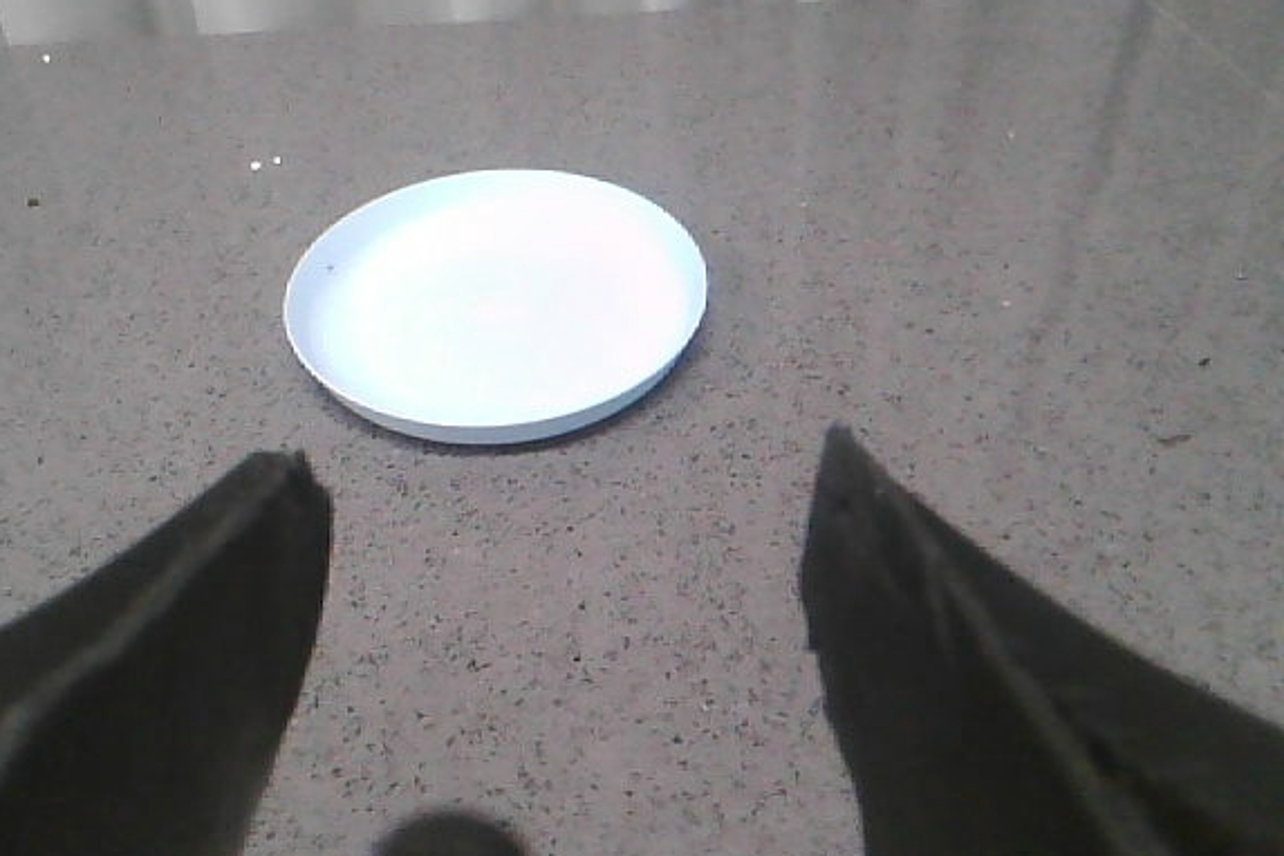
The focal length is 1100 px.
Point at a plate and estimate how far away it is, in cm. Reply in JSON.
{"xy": [485, 308], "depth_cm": 49.9}
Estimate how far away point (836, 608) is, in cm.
10.4
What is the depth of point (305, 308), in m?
0.48
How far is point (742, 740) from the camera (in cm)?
32.7
